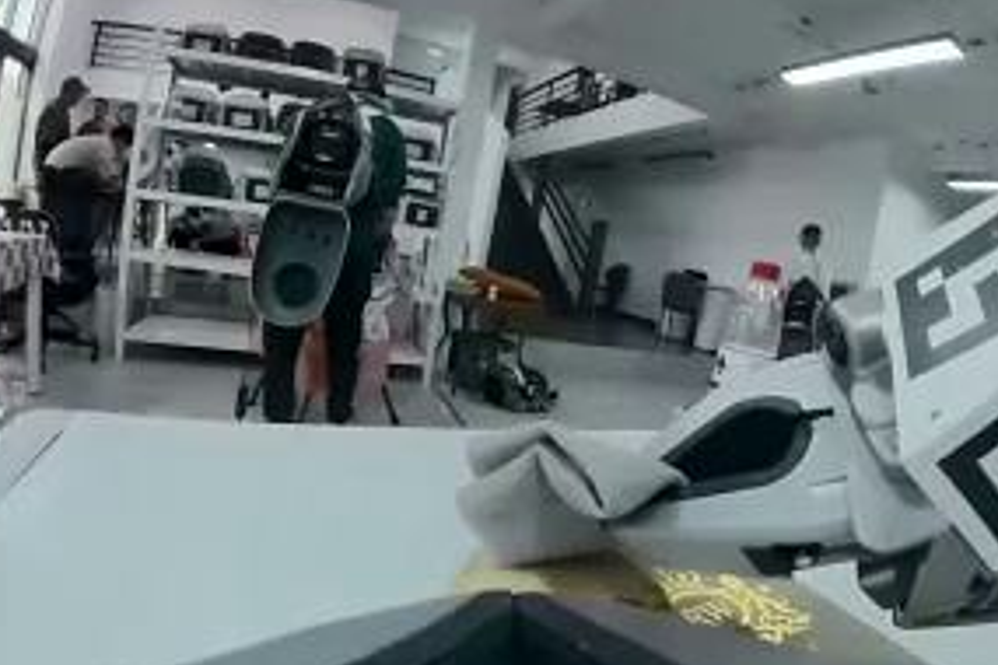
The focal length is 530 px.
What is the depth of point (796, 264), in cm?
499.1
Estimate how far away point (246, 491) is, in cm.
35.6
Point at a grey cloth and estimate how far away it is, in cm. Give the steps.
Location: (548, 488)
Edges: (459, 504), (678, 472)
Size in the image = √((678 − 459)² + (504 − 472)²) = 221 px
True size ≈ 9.3 cm
Distance = focal length × true size / size in the image = 530 × 9.3 / 221 = 22.3 cm
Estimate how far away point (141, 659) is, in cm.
18.9
